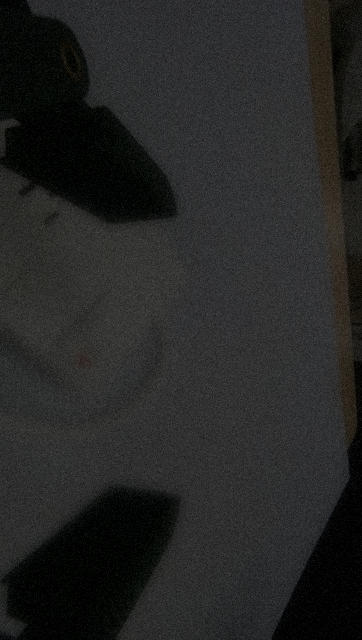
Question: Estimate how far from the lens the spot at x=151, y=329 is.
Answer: 20.2 centimeters.

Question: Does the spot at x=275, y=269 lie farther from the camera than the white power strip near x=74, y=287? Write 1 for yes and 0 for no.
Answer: 1

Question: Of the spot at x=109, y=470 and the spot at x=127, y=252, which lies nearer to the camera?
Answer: The spot at x=127, y=252.

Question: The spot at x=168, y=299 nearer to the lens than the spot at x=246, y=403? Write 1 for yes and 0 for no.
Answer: 1

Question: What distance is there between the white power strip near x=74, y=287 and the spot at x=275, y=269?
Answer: 20.3 centimeters.

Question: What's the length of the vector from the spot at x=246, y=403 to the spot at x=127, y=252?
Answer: 19.6 centimeters.

